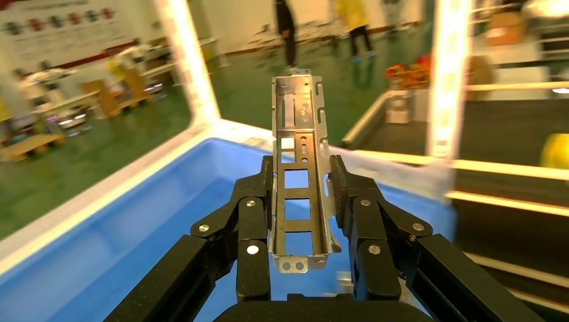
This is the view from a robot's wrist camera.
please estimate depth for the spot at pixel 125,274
33.5 cm from the camera.

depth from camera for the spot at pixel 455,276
Looks like 8.4 cm.

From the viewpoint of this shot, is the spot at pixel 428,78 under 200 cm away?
Yes.

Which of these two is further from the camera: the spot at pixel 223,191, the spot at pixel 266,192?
Farther: the spot at pixel 223,191

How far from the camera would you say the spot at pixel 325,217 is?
Roughly 14.0 cm.

